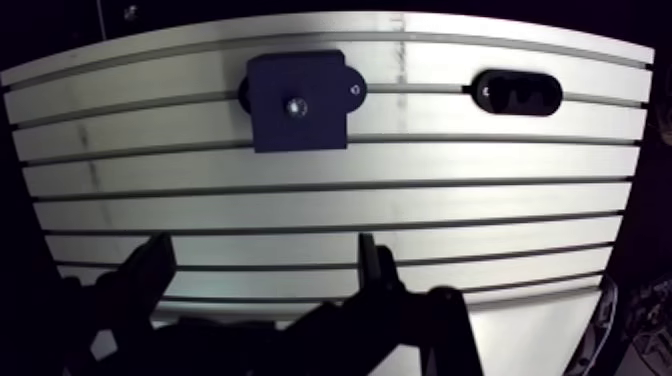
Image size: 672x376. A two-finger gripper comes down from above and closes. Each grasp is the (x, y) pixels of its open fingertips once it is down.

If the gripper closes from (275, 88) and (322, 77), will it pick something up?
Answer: No

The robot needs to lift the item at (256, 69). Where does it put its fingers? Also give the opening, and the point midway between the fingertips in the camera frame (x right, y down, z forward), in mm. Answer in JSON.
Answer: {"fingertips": [[245, 104], [354, 97]], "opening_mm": 90, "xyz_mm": [-27, -80, 306]}

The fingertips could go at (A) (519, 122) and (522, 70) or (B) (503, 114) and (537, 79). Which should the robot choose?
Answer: A

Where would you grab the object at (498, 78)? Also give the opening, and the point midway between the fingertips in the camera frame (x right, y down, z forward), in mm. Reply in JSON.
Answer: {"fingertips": [[518, 124], [521, 67]], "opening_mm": 60, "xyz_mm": [189, -102, 342]}

